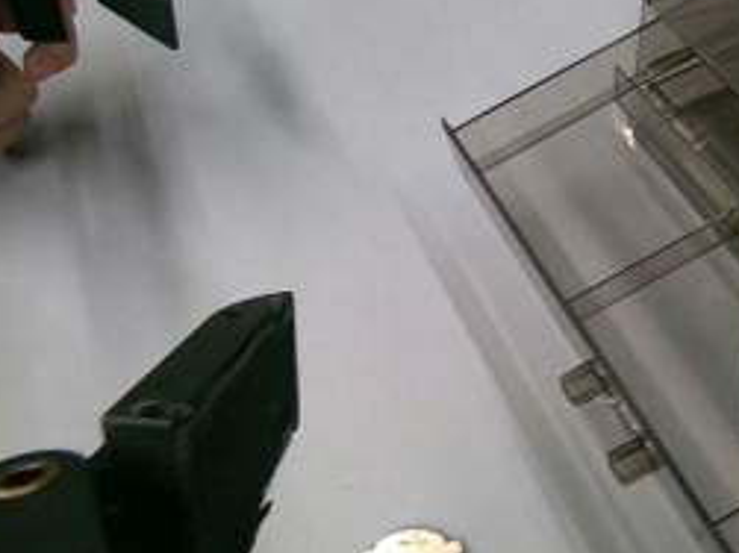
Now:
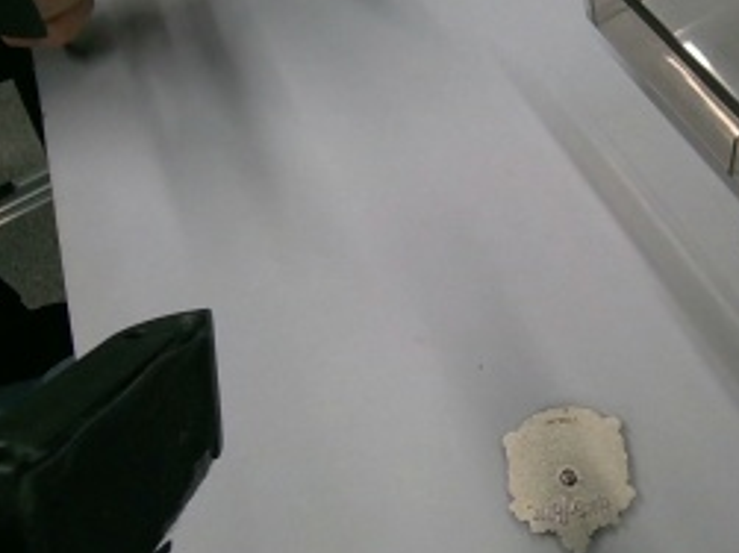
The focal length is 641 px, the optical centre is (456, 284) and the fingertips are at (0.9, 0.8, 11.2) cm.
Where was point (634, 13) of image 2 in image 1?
[480, 181]
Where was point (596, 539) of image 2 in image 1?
out of view
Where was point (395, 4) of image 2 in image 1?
[308, 128]
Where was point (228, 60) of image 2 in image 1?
[152, 172]
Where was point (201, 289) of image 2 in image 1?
[103, 392]
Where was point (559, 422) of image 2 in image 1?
[410, 544]
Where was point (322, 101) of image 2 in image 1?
[233, 219]
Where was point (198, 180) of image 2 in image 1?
[113, 289]
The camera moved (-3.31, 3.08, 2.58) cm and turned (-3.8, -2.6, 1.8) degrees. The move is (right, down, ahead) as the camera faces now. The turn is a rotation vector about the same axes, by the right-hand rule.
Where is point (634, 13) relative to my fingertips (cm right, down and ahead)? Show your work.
Same point in image 1: (480, 181)
Lens distortion: small
Corrected for the turn = (480, 181) rotated by (3.8, 2.6, -1.8) degrees = (506, 135)
Disparity in x = 506 − 634 = -128 px
Pixels from centre = 506 − 456 = 50 px
Depth = (focal length × move right − pixels from centre × move ahead) / disparity = (641 × (-3.31) − 50 × 2.58) / (-128) = (-2121.71 − 129) / (-128) = -2250.71 / (-128) = 17.6 cm
Right of the camera = (x − centre x) × depth / focal length = (634 − 456) × 17.6 / 641 = 4.9 cm
Down from the camera = (y − centre y) × depth / focal length = (13 − 284) × 17.6 / 641 = -7.4 cm
Offset = (right, down, depth) − fingertips = (4.9, -7.4, 17.6) − (0.9, 0.8, 11.2) = (4.0, -8.2, 6.4) cm
Between the fingers? no
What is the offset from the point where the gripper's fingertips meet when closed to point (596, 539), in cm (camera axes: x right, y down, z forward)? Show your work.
Same point in image 1: out of view, so can't triangulate
Depth ≈ 17.3 cm
Right of the camera = (x − centre x) × depth / focal length = (596 − 456) × 17.3 / 641 = 3.8 cm
Down from the camera = (y − centre y) × depth / focal length = (539 − 284) × 17.3 / 641 = 6.9 cm
Offset = (right, down, depth) − fingertips = (3.8, 6.9, 17.3) − (0.9, 0.8, 11.2) = (2.9, 6.1, 6.1) cm
Between the fingers? no
